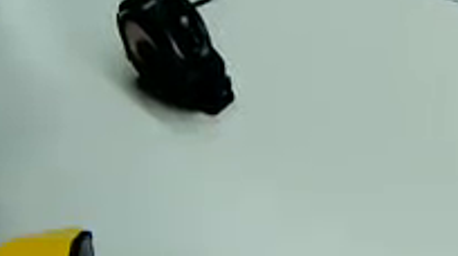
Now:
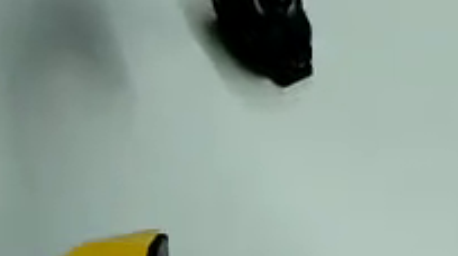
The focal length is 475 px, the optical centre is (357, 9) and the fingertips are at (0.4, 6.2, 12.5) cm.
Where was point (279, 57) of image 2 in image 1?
[203, 92]
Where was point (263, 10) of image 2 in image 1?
[184, 55]
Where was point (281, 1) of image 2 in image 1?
[197, 44]
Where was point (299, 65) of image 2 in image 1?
[223, 94]
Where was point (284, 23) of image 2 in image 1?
[199, 63]
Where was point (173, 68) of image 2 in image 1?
[112, 125]
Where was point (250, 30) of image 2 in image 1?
[174, 75]
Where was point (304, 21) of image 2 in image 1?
[216, 57]
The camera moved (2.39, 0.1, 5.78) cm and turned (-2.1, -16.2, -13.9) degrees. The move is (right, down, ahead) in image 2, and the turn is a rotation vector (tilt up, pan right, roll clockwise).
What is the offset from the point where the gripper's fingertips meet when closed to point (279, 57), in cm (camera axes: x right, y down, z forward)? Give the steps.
In image 1: (203, 92)
Lens distortion: too large to triangulate
Depth by eye ~ 30.5 cm
Right of the camera = (x - centre x) * depth / focal length = (279 - 357) * 30.5 / 475 = -5.0 cm
Down from the camera = (y - centre y) * depth / focal length = (57 - 9) * 30.5 / 475 = 3.1 cm
From the fingertips = (right, down, depth) - fingertips = (-5.0, 3.1, 30.5) - (0.4, 6.2, 12.5) = (-5.4, -3.1, 18.0) cm
Between the fingers? no
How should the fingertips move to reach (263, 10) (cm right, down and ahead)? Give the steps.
In image 1: (184, 55)
Lens distortion: too large to triangulate
Depth by eye ~ 29.2 cm
Right of the camera = (x - centre x) * depth / focal length = (263 - 357) * 29.2 / 475 = -5.8 cm
Down from the camera = (y - centre y) * depth / focal length = (10 - 9) * 29.2 / 475 = 0.1 cm
From the fingertips = (right, down, depth) - fingertips = (-5.8, 0.1, 29.2) - (0.4, 6.2, 12.5) = (-6.2, -6.1, 16.7) cm
Between the fingers? no
